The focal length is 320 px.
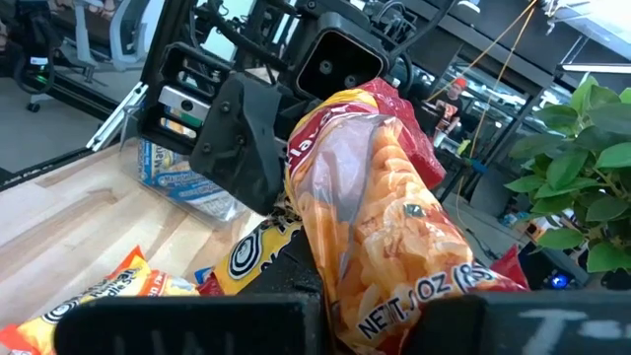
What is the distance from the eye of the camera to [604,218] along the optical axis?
0.247 metres

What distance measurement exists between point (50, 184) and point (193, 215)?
18.7 cm

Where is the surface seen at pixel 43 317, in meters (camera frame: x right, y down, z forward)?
(-0.213, 0.112, 0.252)

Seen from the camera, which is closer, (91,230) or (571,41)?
(91,230)

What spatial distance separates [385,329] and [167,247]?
0.421m

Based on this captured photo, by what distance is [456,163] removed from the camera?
402.2cm

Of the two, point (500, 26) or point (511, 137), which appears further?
point (511, 137)

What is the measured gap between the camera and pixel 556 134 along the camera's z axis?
0.992 feet

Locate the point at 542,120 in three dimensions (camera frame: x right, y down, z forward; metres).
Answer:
(0.227, -0.054, 0.317)

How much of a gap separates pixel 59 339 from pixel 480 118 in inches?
184.11

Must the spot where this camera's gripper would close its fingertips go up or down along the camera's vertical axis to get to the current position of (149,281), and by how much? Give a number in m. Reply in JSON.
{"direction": "down", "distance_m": 0.092}

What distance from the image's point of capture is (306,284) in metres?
0.062

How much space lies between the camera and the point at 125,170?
52.4cm

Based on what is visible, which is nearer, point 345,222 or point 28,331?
point 345,222

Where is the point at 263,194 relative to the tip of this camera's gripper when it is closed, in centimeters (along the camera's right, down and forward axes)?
(-2.9, -1.1, 1.0)

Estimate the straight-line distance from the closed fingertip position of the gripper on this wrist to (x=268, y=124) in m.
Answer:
0.075

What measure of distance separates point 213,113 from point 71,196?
377 millimetres

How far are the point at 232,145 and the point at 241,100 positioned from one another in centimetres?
2.3

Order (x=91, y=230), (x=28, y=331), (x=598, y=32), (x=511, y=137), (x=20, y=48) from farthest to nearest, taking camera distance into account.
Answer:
(x=511, y=137) → (x=598, y=32) → (x=20, y=48) → (x=91, y=230) → (x=28, y=331)

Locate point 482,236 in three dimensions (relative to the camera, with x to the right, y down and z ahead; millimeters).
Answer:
(1990, 714, 3769)

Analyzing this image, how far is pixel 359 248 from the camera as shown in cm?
7.0

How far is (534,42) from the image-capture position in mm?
3768

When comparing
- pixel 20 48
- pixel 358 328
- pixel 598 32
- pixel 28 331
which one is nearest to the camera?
pixel 358 328

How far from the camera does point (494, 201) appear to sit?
4.421 meters

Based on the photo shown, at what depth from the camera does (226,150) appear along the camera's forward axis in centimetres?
16.4

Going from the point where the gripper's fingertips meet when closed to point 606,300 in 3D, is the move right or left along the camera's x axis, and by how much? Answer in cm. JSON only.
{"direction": "right", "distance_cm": 2.2}
